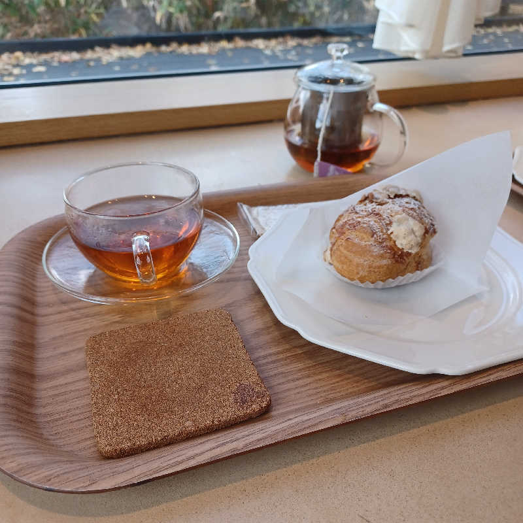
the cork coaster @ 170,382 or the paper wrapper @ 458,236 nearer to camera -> The cork coaster, I think.
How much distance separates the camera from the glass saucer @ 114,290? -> I'd say 55.9 centimeters.
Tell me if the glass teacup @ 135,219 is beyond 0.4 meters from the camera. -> Yes
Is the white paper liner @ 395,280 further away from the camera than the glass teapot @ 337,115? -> No
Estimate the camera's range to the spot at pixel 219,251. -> I'd say 59.3 centimeters.
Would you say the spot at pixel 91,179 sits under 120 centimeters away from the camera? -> Yes
